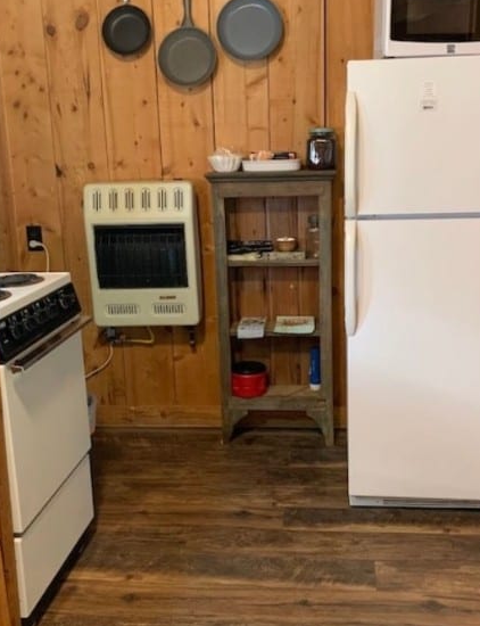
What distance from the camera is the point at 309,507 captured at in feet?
8.58

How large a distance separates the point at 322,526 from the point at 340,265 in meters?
1.15

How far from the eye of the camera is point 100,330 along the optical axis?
3265 mm

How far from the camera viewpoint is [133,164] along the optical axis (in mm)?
3058

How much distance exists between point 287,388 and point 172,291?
720 mm

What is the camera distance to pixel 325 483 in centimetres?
278

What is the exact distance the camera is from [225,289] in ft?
9.67

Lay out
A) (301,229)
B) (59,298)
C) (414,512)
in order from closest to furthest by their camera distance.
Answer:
(59,298) < (414,512) < (301,229)

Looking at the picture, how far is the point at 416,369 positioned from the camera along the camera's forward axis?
2.39m

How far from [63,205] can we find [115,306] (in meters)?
0.56

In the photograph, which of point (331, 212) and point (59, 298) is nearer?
point (59, 298)

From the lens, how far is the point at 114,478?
114 inches

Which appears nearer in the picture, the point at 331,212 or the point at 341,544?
the point at 341,544

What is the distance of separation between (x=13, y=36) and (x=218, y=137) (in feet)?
3.34

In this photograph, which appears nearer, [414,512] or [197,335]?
[414,512]

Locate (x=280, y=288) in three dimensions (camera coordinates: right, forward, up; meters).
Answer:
(0.19, 3.15, 0.12)

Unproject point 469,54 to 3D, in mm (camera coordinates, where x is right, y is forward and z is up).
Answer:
(793, 2285, 895)

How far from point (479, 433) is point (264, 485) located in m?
0.88

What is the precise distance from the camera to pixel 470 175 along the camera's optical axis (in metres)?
2.21

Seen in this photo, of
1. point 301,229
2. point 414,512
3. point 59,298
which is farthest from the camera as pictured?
point 301,229

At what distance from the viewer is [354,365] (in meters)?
2.42

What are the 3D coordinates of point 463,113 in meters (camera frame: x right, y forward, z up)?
(0.73, 2.17, 0.65)

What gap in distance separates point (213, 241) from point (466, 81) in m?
1.31
